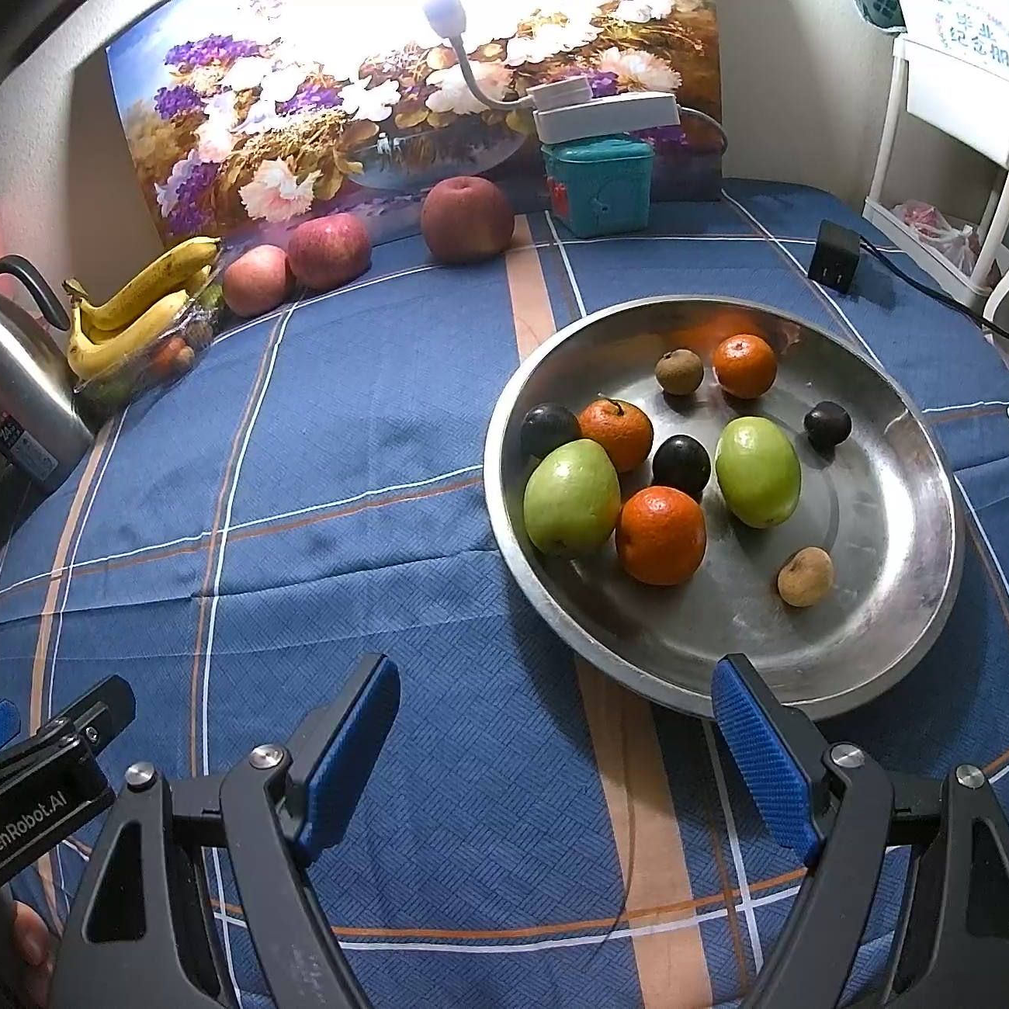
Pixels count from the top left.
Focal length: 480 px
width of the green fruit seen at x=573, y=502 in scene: 3.8 cm
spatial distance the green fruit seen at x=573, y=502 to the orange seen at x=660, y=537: 3.5 cm
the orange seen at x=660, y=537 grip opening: 3.6 cm
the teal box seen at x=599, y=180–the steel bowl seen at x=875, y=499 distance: 31.2 cm
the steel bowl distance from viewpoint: 21.1 cm
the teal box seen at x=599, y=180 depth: 30.5 cm
